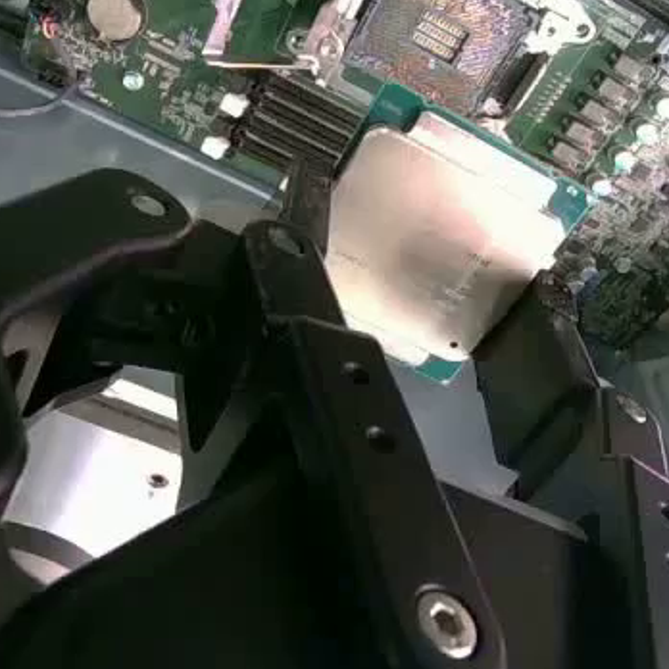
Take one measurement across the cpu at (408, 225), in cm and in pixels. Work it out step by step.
Actual size ~ 4.2 cm
Edges: (333, 183), (522, 290)
Size in the image = sqrt((522 - 333)**2 + (290 - 183)**2) = 217 px
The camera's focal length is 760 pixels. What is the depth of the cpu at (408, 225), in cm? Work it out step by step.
Depth = focal length * actual size / size in the image = 760 * 4.2 / 217 = 14.7 cm
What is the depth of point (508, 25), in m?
0.288
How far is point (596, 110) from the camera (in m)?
0.302
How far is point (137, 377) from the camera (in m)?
0.203
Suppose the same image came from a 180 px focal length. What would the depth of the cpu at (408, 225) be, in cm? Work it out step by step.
Depth = focal length * actual size / size in the image = 180 * 4.2 / 217 = 3.5 cm
